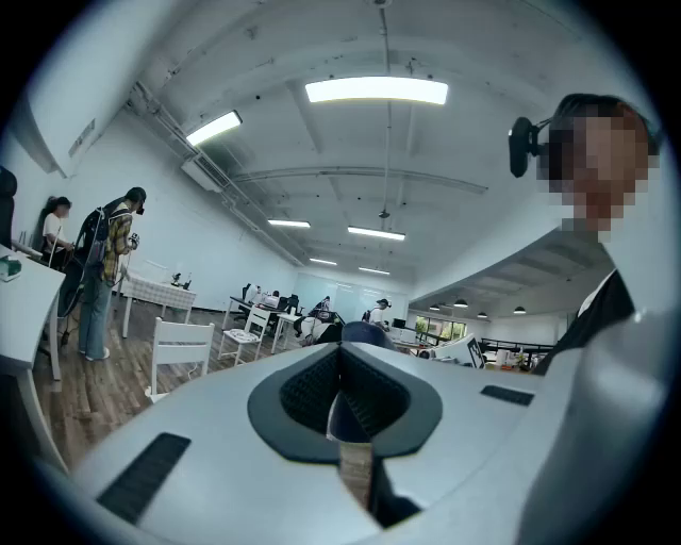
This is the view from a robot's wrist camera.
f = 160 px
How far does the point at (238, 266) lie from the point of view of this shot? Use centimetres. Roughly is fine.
441 centimetres
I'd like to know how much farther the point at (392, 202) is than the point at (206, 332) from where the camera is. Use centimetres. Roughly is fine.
256 centimetres
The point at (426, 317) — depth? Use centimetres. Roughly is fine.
474 centimetres
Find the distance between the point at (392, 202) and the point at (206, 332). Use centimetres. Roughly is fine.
370 centimetres
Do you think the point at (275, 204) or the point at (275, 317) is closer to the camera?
the point at (275, 317)
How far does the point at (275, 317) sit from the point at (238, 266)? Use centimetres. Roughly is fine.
201 centimetres
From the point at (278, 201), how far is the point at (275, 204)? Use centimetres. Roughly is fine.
28 centimetres
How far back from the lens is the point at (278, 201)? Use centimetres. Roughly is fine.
423 centimetres
